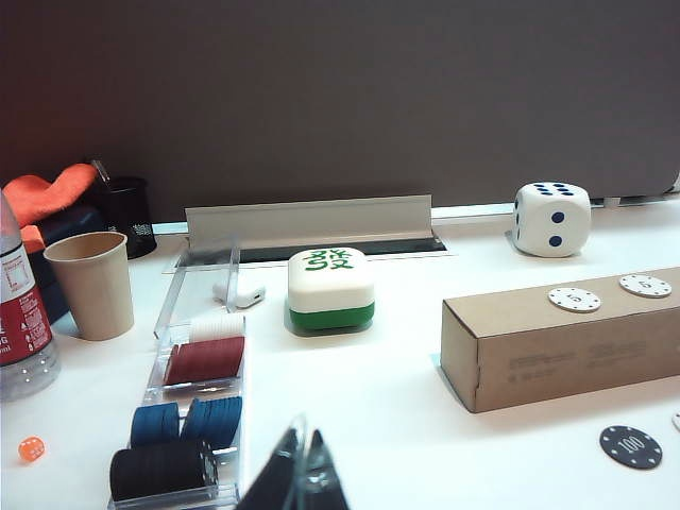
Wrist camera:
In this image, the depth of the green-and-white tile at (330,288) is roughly 46.5 cm.
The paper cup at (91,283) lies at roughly 46.4 cm from the camera.
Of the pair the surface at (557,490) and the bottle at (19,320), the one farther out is the bottle at (19,320).
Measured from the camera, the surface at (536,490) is 30.9 cm away.
